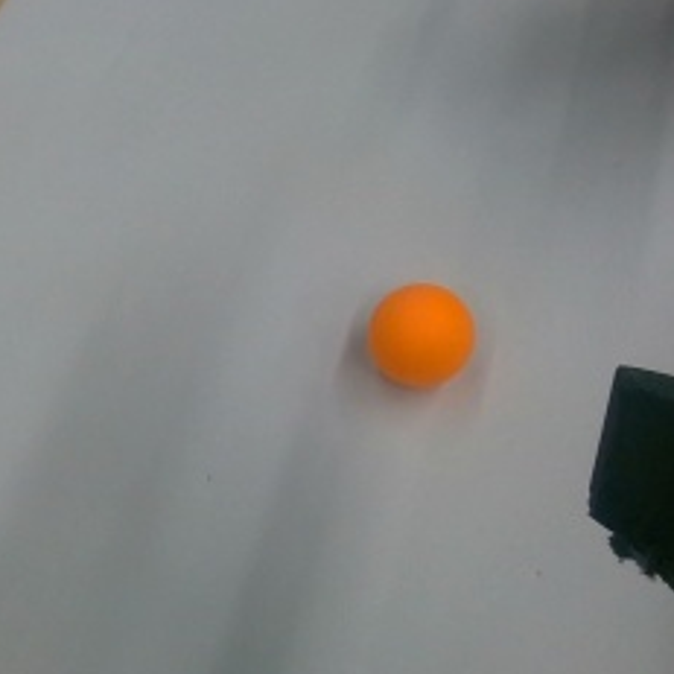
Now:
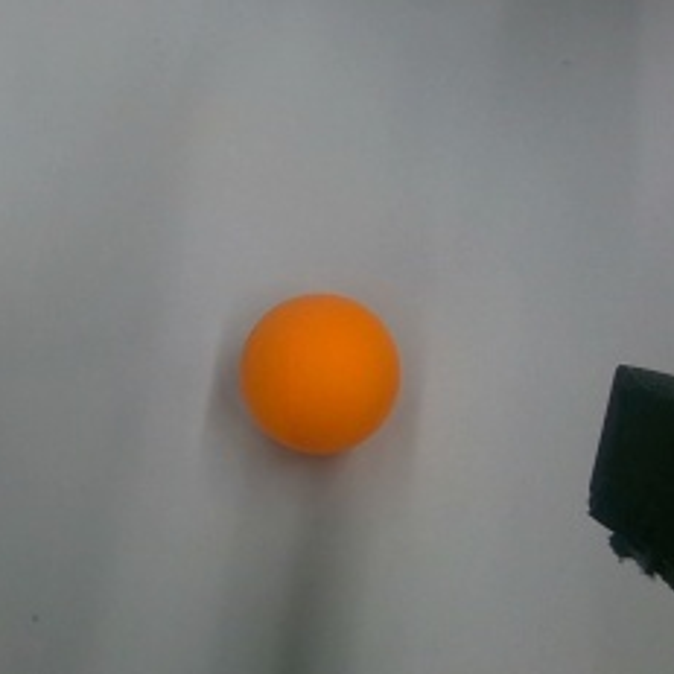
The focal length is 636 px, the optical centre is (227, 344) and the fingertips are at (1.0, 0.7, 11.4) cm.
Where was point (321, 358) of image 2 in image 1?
[422, 322]
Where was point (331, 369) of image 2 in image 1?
[427, 329]
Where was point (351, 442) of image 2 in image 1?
[435, 380]
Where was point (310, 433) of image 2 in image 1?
[410, 365]
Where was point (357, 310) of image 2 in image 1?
[448, 295]
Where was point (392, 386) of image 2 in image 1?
[468, 346]
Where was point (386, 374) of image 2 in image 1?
[465, 337]
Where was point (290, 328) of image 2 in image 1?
[402, 303]
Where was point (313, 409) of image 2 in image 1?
[413, 350]
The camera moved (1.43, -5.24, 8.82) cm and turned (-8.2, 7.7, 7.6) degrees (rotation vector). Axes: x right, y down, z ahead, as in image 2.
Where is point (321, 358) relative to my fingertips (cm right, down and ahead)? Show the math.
In image 1: (422, 322)
Lens distortion: small
Without the rotation = (422, 322) rotated by (8.2, -7.7, -7.6) degrees = (324, 212)
Parallax in y = 212 − 358 = -146 px
Pixels from centre = 212 − 344 = -132 px
Depth = (focal length × move down − pixels from centre × move ahead) / parallax = (636 × (-5.24) − (-132) × 8.82) / (-146) = (-3332.64 − (-1164.24)) / (-146) = -2168.4 / (-146) = 14.9 cm
Right of the camera = (x − centre x) × depth / focal length = (321 − 227) × 14.9 / 636 = 2.2 cm
Down from the camera = (y − centre y) × depth / focal length = (358 − 344) × 14.9 / 636 = 0.3 cm
From the fingertips = (right, down, depth) − fingertips = (2.2, 0.3, 14.9) − (1.0, 0.7, 11.4) = (1.2, -0.4, 3.5) cm
Is that point where the fingertips would close? no
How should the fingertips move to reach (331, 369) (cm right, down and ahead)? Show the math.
In image 1: (427, 329)
Lens distortion: small
Without the rotation = (427, 329) rotated by (8.2, -7.7, -7.6) degrees = (329, 219)
Parallax in y = 219 − 369 = -150 px
Pixels from centre = 219 − 344 = -125 px
Depth = (focal length × move down − pixels from centre × move ahead) / parallax = (636 × (-5.24) − (-125) × 8.82) / (-150) = (-3332.64 − (-1102.5)) / (-150) = -2230.14 / (-150) = 14.9 cm
Right of the camera = (x − centre x) × depth / focal length = (331 − 227) × 14.9 / 636 = 2.4 cm
Down from the camera = (y − centre y) × depth / focal length = (369 − 344) × 14.9 / 636 = 0.6 cm
From the fingertips = (right, down, depth) − fingertips = (2.4, 0.6, 14.9) − (1.0, 0.7, 11.4) = (1.4, -0.1, 3.5) cm
Is that point where the fingertips would close? no
